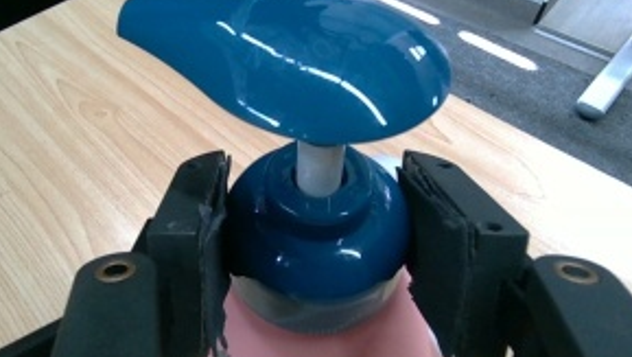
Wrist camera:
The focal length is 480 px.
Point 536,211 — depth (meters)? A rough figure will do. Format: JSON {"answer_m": 0.32}
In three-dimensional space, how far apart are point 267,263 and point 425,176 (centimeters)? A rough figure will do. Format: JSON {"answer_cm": 4}
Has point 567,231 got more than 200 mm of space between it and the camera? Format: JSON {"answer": true}
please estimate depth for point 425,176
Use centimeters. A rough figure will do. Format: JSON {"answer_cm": 9}
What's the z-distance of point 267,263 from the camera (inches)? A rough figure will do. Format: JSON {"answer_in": 3}
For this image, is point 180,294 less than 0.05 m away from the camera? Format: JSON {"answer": false}
